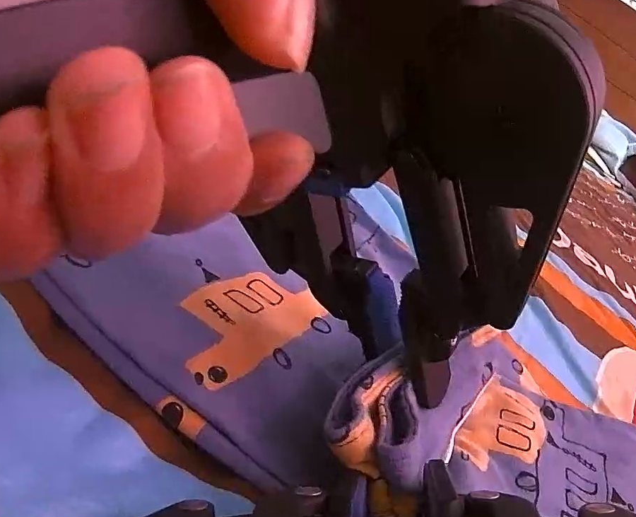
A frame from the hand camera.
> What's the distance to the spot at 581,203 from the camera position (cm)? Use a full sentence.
From the lens, the spot at 581,203 is about 81.6 cm away.
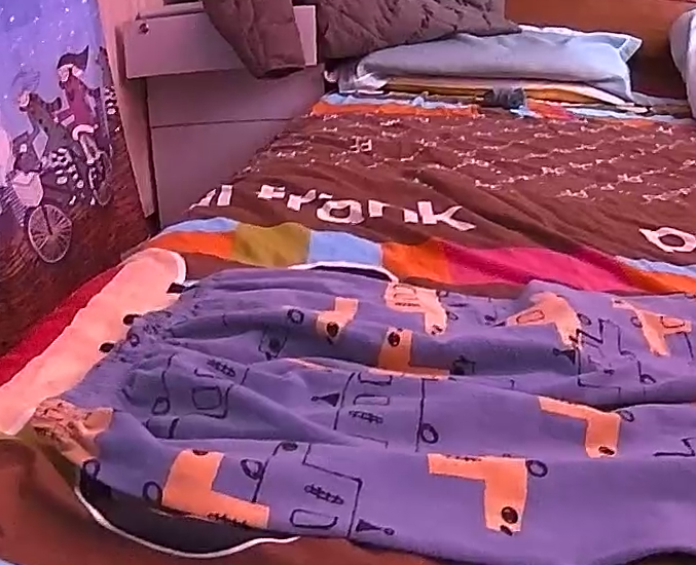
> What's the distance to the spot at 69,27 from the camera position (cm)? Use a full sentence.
From the lens, the spot at 69,27 is about 116.9 cm away.
